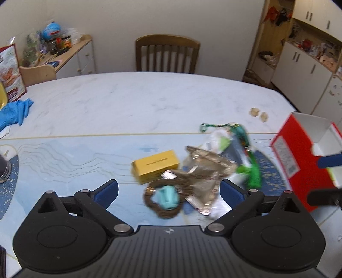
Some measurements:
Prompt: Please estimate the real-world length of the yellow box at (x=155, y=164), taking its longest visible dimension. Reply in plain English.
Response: It's about 0.081 m long.

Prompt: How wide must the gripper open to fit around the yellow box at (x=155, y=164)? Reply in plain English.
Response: My estimate is 0.038 m.

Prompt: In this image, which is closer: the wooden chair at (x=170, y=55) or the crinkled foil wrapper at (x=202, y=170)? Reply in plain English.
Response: It looks like the crinkled foil wrapper is nearer.

